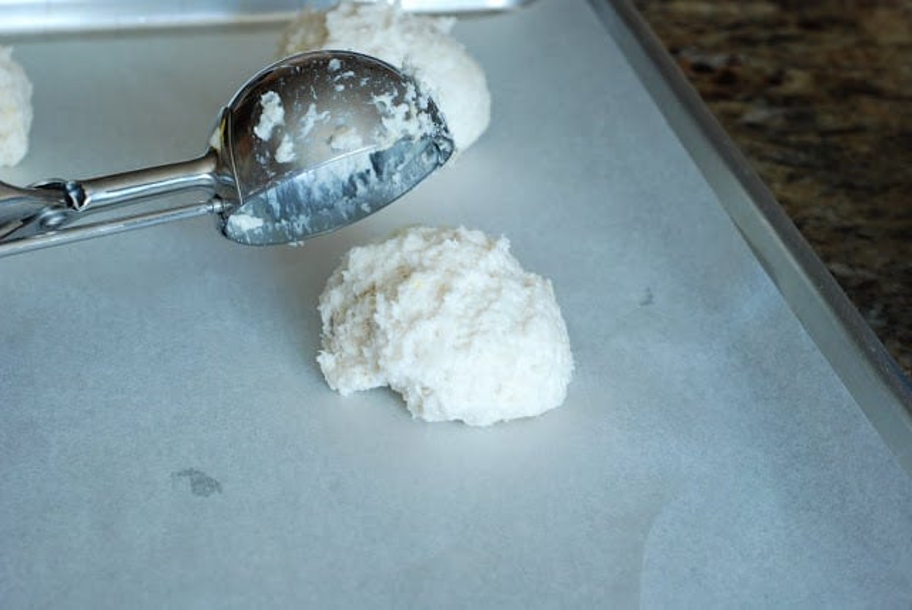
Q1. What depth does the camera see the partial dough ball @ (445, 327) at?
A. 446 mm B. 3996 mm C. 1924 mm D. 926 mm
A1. A

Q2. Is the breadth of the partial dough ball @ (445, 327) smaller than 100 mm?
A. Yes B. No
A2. A

